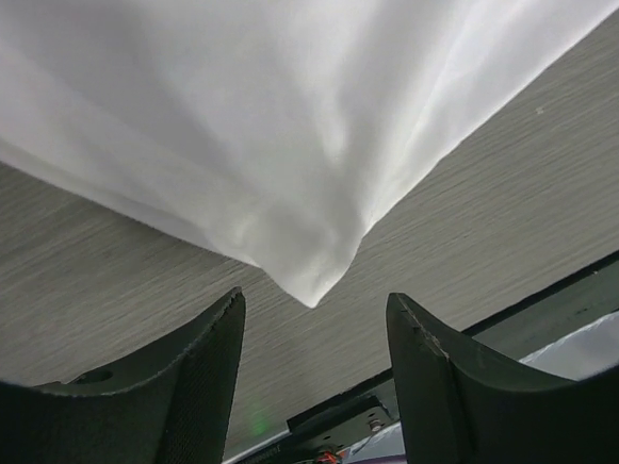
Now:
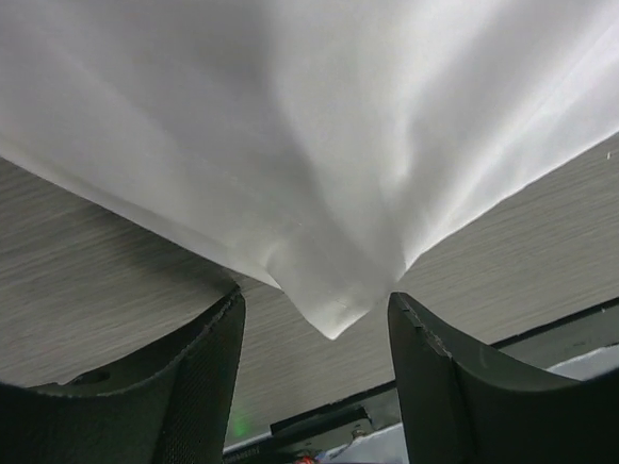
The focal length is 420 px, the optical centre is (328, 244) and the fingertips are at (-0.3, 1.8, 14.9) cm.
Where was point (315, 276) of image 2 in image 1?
[287, 250]
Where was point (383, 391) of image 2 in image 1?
[390, 377]
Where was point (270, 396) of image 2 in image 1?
[278, 387]
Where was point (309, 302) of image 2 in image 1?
[284, 274]
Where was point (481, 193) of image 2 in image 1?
[418, 153]
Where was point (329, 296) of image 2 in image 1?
[301, 265]
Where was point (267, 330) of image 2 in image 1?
[259, 314]
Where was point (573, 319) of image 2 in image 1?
[567, 285]
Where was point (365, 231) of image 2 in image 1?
[321, 200]
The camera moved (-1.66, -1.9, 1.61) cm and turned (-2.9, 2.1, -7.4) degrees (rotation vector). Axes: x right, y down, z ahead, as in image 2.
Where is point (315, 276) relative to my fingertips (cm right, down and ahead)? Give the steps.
Match in image 1: (287, 250)
Lens distortion: small
With the camera's turn undone = (287, 250) rotated by (2.9, -2.1, 7.4) degrees = (272, 222)
Disparity in y = 222 - 276 = -54 px
Pixels from centre = 222 - 244 = -22 px
Depth = (focal length × move down - pixels from centre × move ahead) / disparity = (420 × (-1.9) - (-22) × 1.61) / (-54) = (-798 - (-35.42)) / (-54) = -762.58 / (-54) = 14.1 cm
Right of the camera = (x - centre x) × depth / focal length = (315 - 328) × 14.1 / 420 = -0.4 cm
Down from the camera = (y - centre y) × depth / focal length = (276 - 244) × 14.1 / 420 = 1.1 cm
Offset = (right, down, depth) - fingertips = (-0.4, 1.1, 14.1) - (-0.3, 1.8, 14.9) = (-0.1, -0.7, -0.8) cm
Between the fingers? maybe
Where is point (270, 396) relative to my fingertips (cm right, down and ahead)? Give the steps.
Match in image 1: (278, 387)
Lens distortion: small
With the camera's turn undone = (278, 387) rotated by (2.9, -2.1, 7.4) degrees = (247, 356)
Disparity in y = 356 - 396 = -40 px
Pixels from centre = 356 - 244 = 112 px
Depth = (focal length × move down - pixels from centre × move ahead) / disparity = (420 × (-1.9) - 112 × 1.61) / (-40) = (-798 - 180.32) / (-40) = -978.32 / (-40) = 24.5 cm
Right of the camera = (x - centre x) × depth / focal length = (270 - 328) × 24.5 / 420 = -3.4 cm
Down from the camera = (y - centre y) × depth / focal length = (396 - 244) × 24.5 / 420 = 8.9 cm
Offset = (right, down, depth) - fingertips = (-3.4, 8.9, 24.5) - (-0.3, 1.8, 14.9) = (-3.1, 7.1, 9.6) cm
Between the fingers? no
